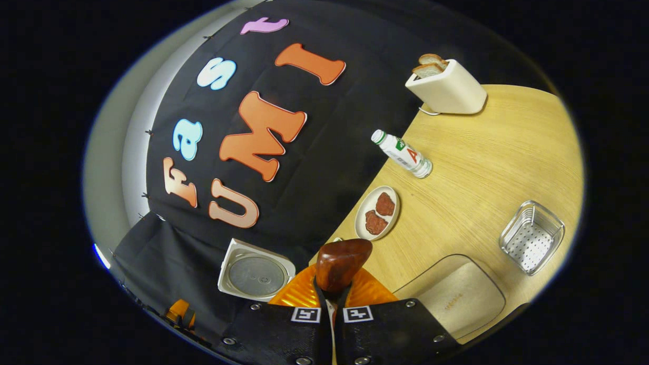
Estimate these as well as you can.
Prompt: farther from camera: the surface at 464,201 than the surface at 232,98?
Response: No.

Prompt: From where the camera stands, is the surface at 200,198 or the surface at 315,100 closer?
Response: The surface at 315,100.

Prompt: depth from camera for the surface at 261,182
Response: About 30.6in.

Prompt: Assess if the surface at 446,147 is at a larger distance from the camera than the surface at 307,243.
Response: No.

